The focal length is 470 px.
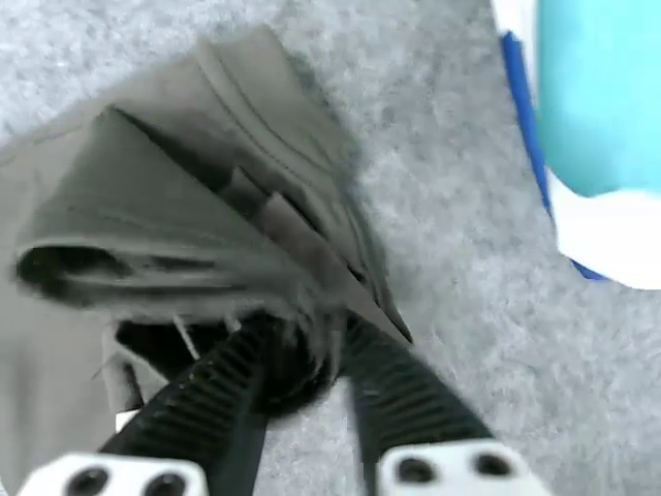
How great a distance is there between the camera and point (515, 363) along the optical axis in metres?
0.213

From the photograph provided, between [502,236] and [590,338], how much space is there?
6.5cm

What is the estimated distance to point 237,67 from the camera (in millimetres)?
167

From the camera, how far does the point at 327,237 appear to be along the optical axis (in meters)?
0.174

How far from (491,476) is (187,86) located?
15.0cm

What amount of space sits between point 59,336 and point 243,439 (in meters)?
0.135

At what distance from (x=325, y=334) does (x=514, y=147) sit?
12.8cm

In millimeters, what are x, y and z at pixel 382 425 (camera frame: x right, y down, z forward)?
(11, 32, 84)

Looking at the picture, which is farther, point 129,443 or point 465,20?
point 465,20

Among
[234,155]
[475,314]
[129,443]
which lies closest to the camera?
[129,443]

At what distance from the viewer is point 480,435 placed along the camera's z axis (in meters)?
0.079

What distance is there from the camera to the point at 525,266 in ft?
0.673

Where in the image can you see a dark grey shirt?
(155, 207)

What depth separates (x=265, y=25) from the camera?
178 mm

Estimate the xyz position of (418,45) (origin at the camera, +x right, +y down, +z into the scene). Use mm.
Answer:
(39, -77, 184)

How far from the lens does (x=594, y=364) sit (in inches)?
8.54

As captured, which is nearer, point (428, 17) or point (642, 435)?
point (428, 17)

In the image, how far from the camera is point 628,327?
21.5 centimetres
